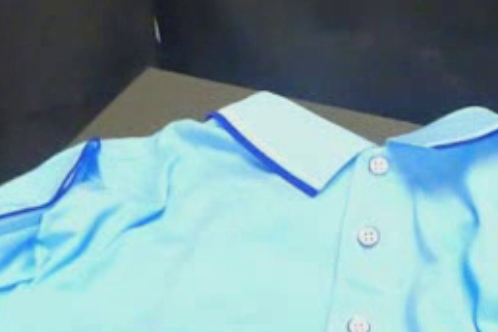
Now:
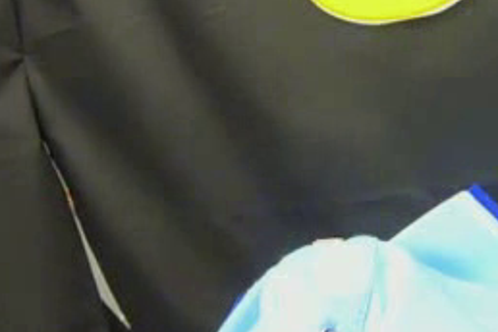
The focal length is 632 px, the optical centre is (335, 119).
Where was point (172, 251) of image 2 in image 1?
out of view
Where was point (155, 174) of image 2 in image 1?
out of view
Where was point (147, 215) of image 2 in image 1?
out of view
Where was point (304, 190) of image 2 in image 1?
out of view
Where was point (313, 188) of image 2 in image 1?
out of view
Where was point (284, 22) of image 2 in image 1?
out of view
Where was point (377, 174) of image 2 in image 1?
out of view
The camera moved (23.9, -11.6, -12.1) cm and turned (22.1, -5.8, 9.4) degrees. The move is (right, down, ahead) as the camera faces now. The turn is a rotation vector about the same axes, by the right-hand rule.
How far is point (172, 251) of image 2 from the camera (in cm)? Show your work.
In image 1: out of view, so can't triangulate
Depth by eye ~ 103.8 cm
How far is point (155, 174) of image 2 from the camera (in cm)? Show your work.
In image 1: out of view, so can't triangulate
Depth by eye ~ 100.3 cm
